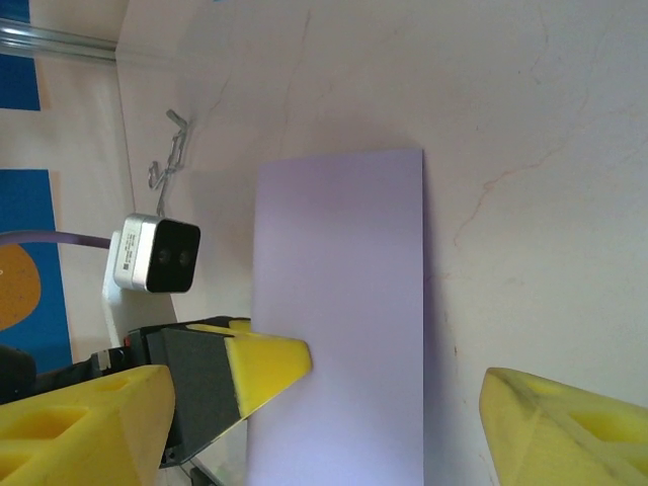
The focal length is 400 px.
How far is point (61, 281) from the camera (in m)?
0.688
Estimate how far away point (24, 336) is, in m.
0.647
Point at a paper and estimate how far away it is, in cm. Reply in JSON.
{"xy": [338, 227], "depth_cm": 20.1}
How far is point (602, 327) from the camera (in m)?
0.132
